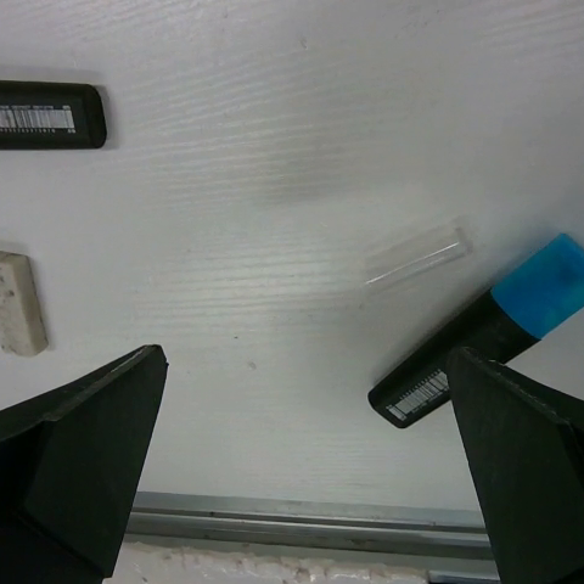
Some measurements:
From the camera's view, which way should the gripper move to reach the white eraser: left or right? Format: JSON Answer: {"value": "left"}
To move the white eraser farther from the middle of the picture, which way would it have to go, left or right? Format: JSON Answer: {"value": "left"}
